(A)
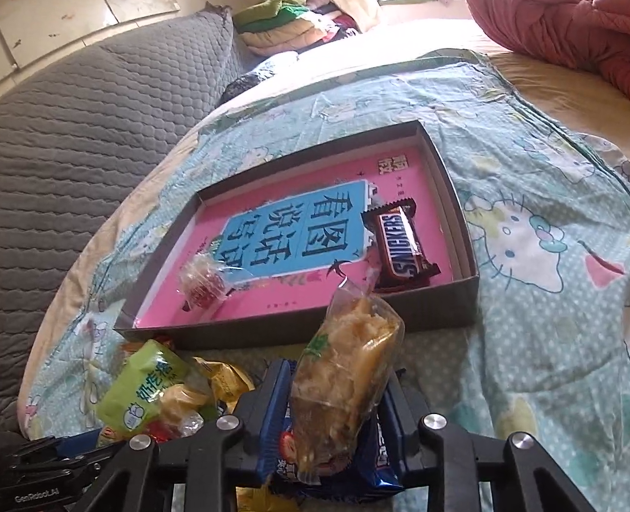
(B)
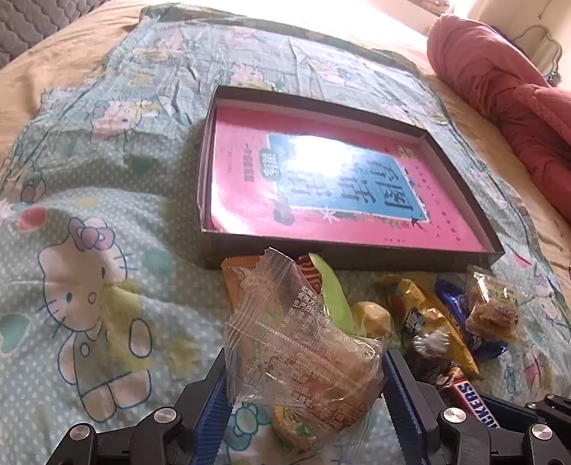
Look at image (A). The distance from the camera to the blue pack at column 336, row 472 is 9.8 cm.
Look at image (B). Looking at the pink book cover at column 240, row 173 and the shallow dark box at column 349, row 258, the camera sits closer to the shallow dark box.
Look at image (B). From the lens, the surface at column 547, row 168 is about 55.4 cm away.
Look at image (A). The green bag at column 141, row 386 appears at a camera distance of 16.6 cm.
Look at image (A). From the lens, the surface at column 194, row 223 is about 37.0 cm away.
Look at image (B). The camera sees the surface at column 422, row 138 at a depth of 41.0 cm.
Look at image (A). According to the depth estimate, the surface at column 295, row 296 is 20.8 cm from the camera.
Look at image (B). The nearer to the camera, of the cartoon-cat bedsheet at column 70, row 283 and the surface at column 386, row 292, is the cartoon-cat bedsheet at column 70, row 283.
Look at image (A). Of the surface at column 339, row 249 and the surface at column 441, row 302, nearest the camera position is the surface at column 441, row 302.
